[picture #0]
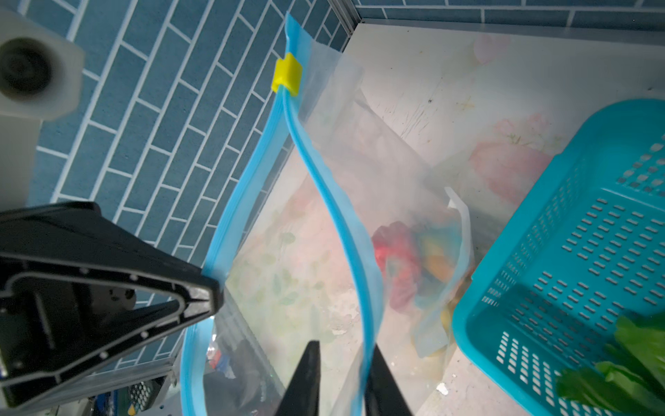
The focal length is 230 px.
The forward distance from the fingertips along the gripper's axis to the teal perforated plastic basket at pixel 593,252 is 6.4 in.
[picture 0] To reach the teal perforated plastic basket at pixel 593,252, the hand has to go right.
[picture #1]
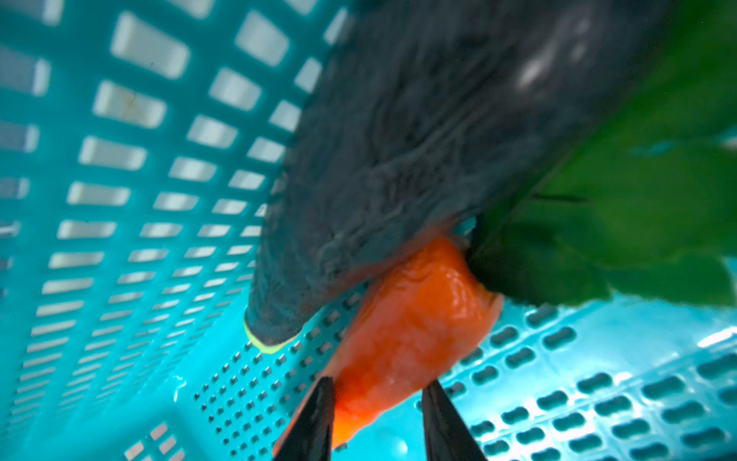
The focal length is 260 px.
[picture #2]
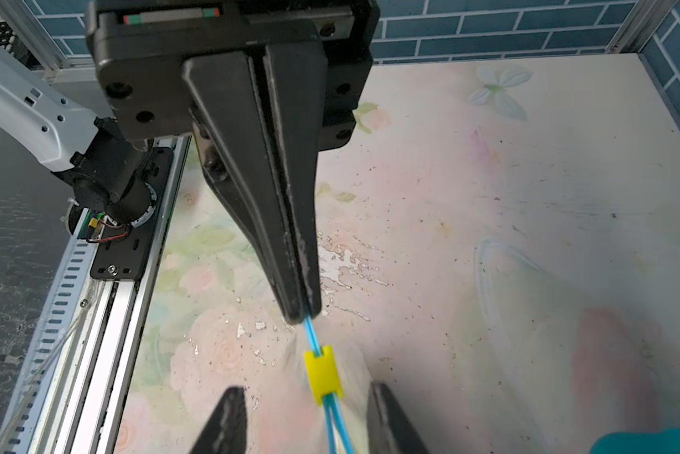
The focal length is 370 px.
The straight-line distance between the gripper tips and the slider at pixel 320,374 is 0.5 in.
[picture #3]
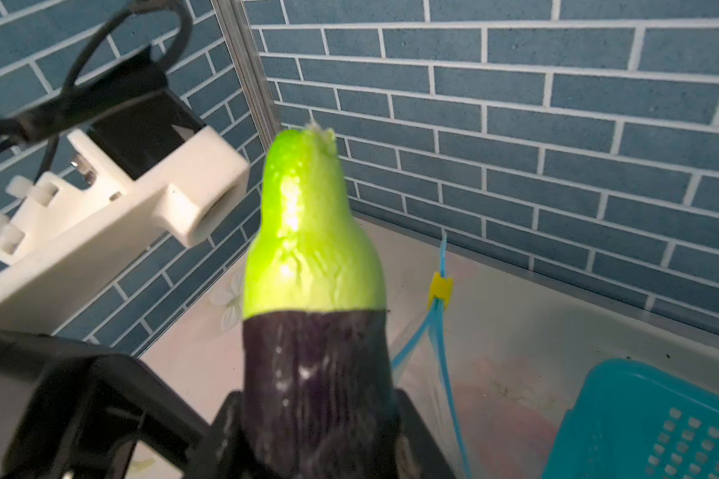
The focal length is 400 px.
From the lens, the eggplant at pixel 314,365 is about 2.9 in away.
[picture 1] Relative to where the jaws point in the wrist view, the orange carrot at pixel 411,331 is 1.3 in up.
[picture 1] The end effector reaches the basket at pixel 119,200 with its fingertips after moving 2.2 in left, 2.7 in up and 0.3 in back.
